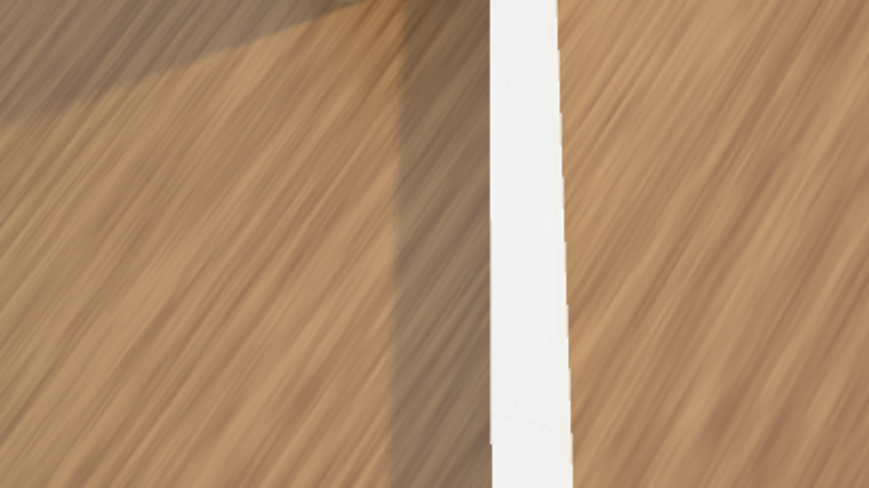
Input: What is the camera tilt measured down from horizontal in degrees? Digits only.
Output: 60
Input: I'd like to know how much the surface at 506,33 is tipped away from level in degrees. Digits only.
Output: 0
